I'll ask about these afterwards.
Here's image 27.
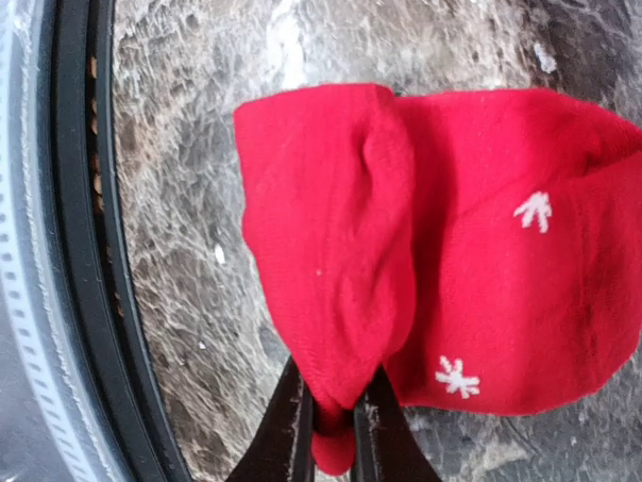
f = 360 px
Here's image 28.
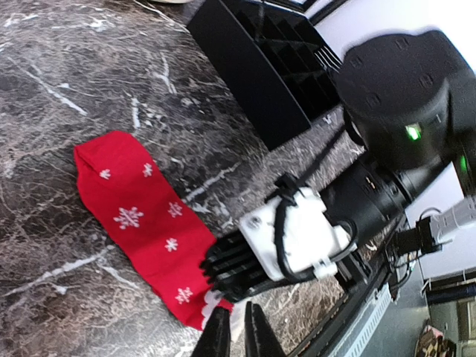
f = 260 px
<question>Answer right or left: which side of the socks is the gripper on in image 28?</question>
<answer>Right.</answer>
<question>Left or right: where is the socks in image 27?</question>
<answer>Right.</answer>
